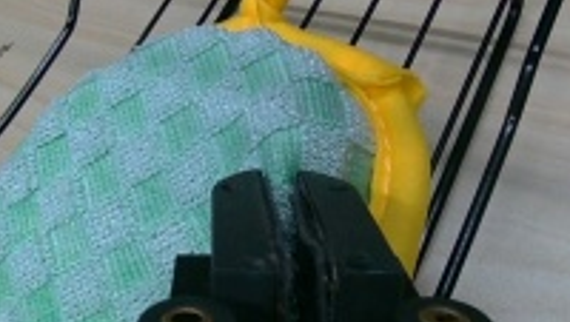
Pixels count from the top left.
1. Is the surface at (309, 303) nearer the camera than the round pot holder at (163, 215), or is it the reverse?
surface at (309, 303)
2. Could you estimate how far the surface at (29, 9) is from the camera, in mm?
290
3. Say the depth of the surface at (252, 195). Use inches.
4
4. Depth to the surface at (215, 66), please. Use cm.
14
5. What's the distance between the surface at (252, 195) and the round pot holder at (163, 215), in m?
0.03
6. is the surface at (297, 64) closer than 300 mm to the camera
Yes.
